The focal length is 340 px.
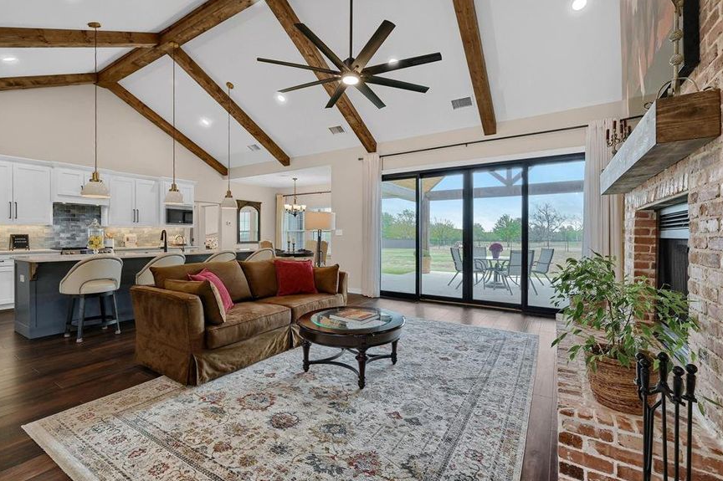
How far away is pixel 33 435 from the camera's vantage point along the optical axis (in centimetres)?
200

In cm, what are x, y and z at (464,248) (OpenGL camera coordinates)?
(177, -13, -593)

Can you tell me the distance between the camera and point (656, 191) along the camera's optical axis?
2.35m

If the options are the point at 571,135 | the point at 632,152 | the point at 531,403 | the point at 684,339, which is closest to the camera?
the point at 684,339

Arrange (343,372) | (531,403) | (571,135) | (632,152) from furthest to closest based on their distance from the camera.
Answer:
(571,135) > (343,372) > (531,403) > (632,152)

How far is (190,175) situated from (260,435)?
766 centimetres

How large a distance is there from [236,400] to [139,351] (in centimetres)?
127

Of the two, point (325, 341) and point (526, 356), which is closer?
point (325, 341)

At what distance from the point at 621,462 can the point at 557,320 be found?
2.46 m

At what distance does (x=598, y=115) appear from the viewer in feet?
15.2

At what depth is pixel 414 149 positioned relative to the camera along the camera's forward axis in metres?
6.06

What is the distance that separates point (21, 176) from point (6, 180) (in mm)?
210

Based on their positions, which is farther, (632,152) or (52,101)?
(52,101)

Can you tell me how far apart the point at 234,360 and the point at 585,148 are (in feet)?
16.5

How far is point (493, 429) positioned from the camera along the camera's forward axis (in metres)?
2.14

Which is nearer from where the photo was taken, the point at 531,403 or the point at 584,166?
the point at 531,403

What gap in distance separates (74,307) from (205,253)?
6.27ft

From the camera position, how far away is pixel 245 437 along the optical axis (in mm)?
2006

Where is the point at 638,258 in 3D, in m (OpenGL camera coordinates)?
(2.39, -0.15, -3.01)

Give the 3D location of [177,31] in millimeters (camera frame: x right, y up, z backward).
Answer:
(-2662, 3029, -4890)

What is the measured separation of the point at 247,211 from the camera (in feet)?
32.5

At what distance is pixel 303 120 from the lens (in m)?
6.46

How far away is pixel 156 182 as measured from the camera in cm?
737
